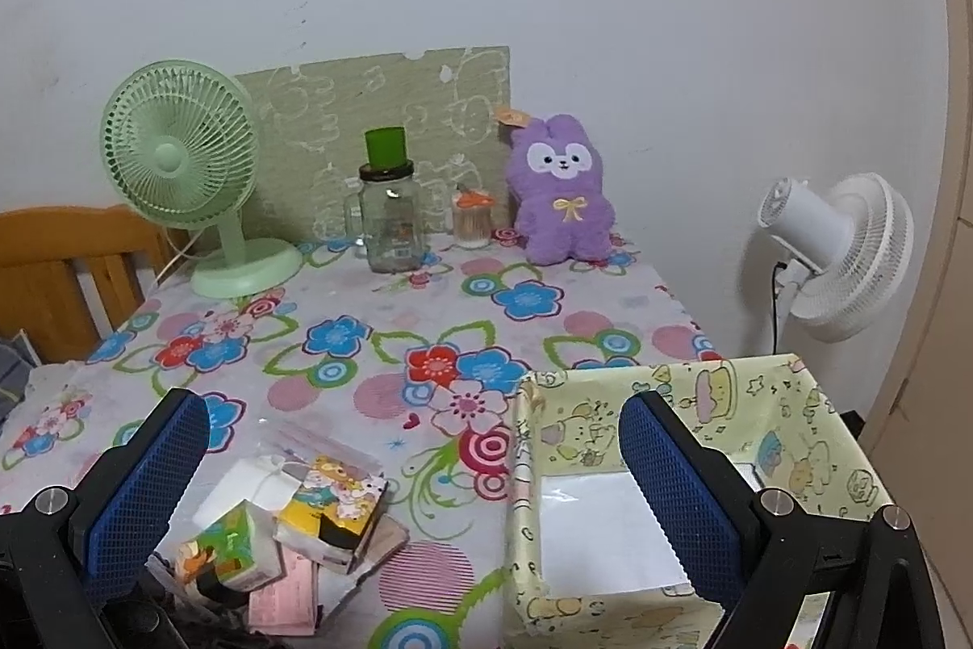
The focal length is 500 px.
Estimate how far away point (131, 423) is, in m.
0.402
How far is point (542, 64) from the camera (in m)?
0.679
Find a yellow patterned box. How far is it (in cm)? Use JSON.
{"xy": [608, 631], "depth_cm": 14.7}
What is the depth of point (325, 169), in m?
0.757
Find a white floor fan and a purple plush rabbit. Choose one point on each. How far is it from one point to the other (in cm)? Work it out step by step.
White floor fan: pixel (836, 256), depth: about 55.5 cm
Purple plush rabbit: pixel (558, 192), depth: about 62.4 cm
Difference across the image: about 46.5 cm
Depth difference = 62.4 - 55.5 = 6.9 cm
Total distance = sqrt(difference across the image^2 + depth difference^2) = sqrt(46.5^2 + 6.9^2) = 47.0 cm
